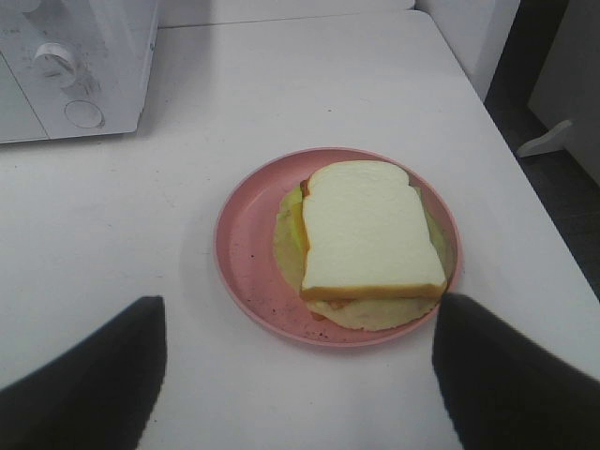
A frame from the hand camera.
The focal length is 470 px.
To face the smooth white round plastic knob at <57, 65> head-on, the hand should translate 20.9 centimeters to the left and 4.0 centimeters up.
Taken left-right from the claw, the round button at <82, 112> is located 21.5 centimeters to the left.
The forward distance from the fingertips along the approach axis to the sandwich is 22.6 centimeters.
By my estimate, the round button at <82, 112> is 48.3 centimeters from the camera.
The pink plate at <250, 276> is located 28.8 centimeters from the end effector's fingertips.
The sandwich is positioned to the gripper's right.
